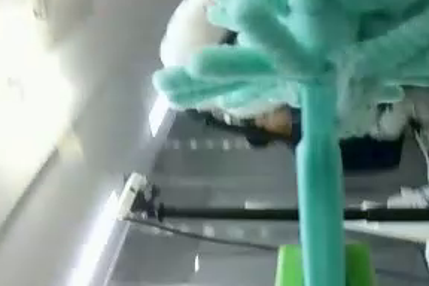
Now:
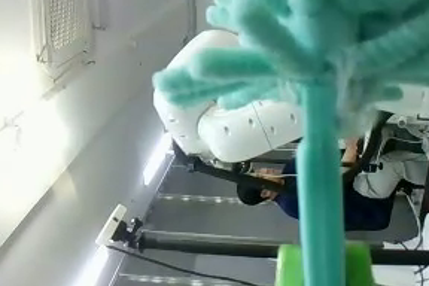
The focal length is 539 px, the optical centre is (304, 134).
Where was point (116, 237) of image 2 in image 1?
[135, 208]
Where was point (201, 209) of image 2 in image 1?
[210, 156]
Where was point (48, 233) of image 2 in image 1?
[57, 190]
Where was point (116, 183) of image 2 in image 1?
[123, 139]
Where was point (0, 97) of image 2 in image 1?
[0, 58]
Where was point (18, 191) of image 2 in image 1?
[25, 151]
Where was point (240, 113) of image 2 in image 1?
hidden
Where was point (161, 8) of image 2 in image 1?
out of view
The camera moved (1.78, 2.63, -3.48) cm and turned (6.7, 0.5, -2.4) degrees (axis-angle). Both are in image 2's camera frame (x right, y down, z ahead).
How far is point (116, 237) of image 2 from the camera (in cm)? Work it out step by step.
In image 1: (135, 208)
Lens distortion: too large to triangulate
Estimated depth ~ 69.1 cm
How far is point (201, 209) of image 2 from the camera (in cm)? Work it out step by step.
In image 1: (210, 156)
Lens distortion: small
With the camera's turn undone = (210, 156) rotated by (-6.7, -0.5, 2.4) degrees = (202, 216)
Disparity in y = 216 - 209 = 7 px, too small to triangulate
Estimated depth ~ 438.5 cm
